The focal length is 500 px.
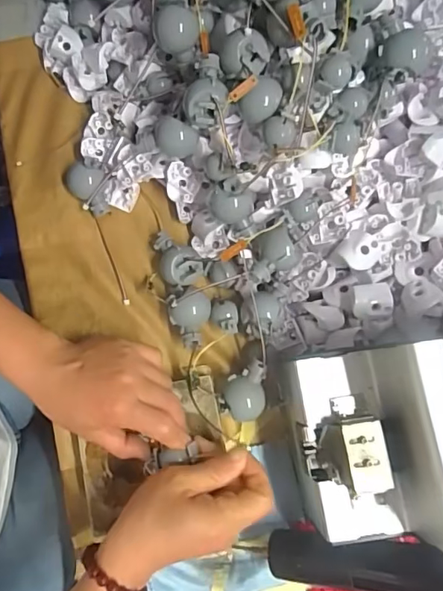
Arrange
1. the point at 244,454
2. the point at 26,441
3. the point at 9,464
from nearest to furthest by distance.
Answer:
the point at 244,454 → the point at 9,464 → the point at 26,441

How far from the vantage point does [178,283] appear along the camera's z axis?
1.412 feet

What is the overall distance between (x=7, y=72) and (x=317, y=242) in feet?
1.177

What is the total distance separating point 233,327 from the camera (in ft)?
1.393

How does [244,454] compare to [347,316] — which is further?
[347,316]

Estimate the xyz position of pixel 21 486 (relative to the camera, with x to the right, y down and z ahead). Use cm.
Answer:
(-19.6, 18.5, 48.2)

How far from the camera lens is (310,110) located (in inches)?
15.12

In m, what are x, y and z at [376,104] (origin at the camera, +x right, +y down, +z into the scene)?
(0.123, -0.153, 0.401)

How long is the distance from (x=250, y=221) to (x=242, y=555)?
0.273m

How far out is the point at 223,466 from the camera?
0.354m

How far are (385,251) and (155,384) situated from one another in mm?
220

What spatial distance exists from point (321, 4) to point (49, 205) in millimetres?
288

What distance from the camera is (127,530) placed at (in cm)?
33.8

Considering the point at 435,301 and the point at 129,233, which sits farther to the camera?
the point at 129,233

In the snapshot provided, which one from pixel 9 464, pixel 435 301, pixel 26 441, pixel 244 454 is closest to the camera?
pixel 244 454

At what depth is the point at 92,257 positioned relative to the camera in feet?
1.489

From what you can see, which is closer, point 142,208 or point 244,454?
point 244,454

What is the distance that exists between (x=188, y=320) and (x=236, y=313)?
0.042m

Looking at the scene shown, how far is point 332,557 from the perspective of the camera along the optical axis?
369mm

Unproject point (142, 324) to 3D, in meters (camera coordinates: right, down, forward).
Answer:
(-0.072, 0.025, 0.447)

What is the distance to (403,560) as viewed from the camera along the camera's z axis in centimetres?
35.0

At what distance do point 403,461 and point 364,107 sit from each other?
26.4cm

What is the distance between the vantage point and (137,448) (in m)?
0.384
